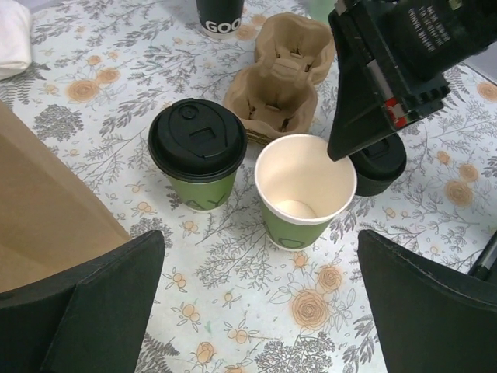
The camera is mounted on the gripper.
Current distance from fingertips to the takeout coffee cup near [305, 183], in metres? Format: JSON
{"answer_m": 0.21}
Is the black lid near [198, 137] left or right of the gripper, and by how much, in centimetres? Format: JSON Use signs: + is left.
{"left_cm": 6}
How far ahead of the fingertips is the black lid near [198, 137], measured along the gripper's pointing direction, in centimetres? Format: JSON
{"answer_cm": 15}
